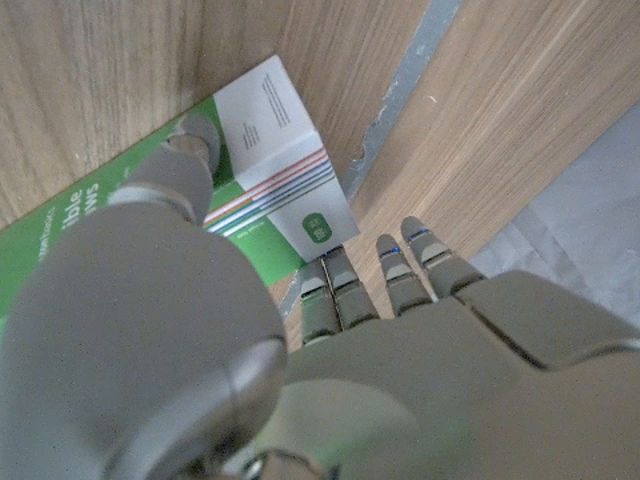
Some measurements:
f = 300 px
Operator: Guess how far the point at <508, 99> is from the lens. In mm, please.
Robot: Looks like 221 mm.
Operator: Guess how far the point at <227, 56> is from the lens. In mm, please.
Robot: Looks like 138 mm.
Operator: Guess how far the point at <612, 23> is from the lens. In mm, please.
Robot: Looks like 203 mm.
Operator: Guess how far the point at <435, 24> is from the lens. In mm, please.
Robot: Looks like 161 mm.
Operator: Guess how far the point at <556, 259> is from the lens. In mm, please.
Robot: Looks like 330 mm.
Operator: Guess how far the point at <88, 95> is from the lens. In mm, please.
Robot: Looks like 131 mm.
